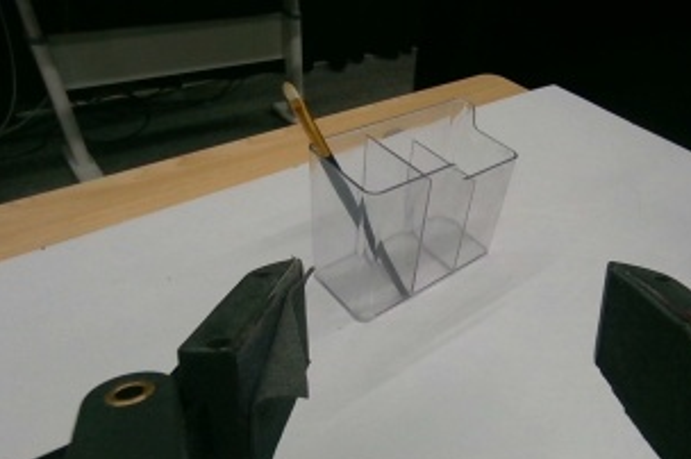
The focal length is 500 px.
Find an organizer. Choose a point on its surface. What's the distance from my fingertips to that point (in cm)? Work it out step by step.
Where the fingertips would meet: at (447, 305), depth ≈ 11.4 cm
Organizer: at (410, 180), depth ≈ 26.3 cm
Forward = object depth − fingertip depth = 26.3 − 11.4 = 14.9 cm
Right of the fingertips ≈ -0.7 cm
Down from the fingertips ≈ -5.7 cm
Straight-line distance = √(forward² + right² + down²) = √(14.9² + (-0.7)² + (-5.7)²) = 16.0 cm
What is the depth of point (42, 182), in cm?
147.8
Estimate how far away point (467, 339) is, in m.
0.321
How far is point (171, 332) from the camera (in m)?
0.298
